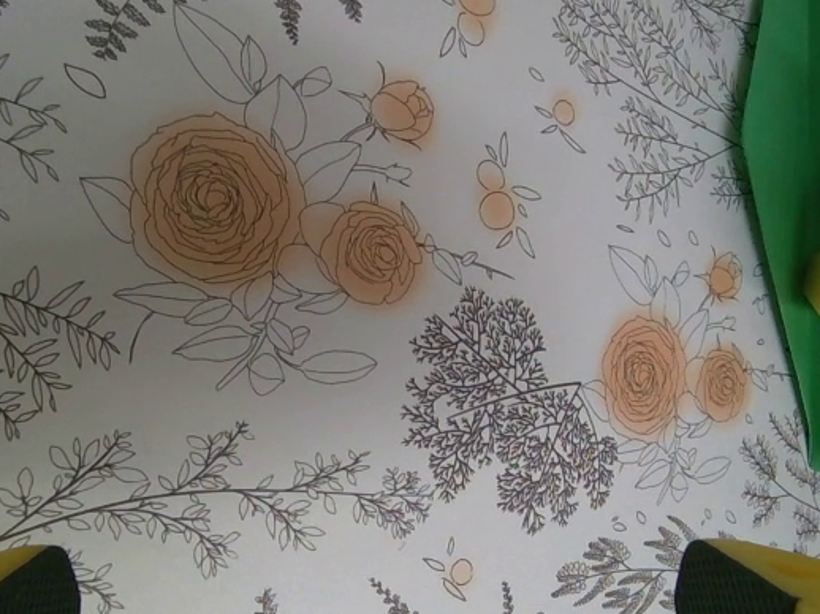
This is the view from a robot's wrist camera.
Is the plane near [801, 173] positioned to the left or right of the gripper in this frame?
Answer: right
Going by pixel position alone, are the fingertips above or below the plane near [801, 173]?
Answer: below
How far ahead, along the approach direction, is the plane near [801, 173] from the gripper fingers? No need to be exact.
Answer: 17 centimeters
